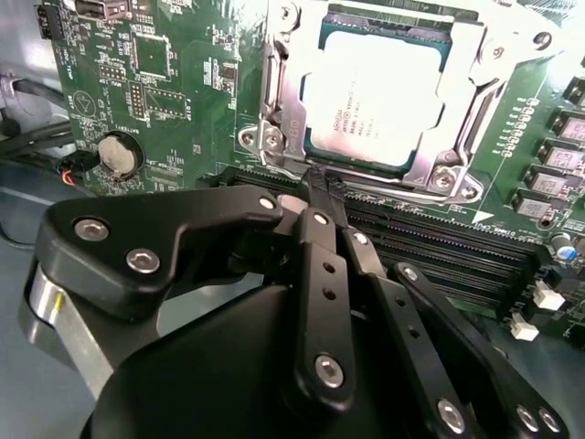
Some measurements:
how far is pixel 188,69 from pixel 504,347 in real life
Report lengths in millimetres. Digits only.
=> 186
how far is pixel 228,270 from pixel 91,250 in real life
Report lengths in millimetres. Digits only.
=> 45
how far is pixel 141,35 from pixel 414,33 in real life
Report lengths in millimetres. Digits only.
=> 107
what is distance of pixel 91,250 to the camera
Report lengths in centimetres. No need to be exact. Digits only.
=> 7
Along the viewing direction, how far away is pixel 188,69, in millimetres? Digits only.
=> 149
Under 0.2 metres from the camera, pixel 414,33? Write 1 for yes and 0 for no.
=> 1
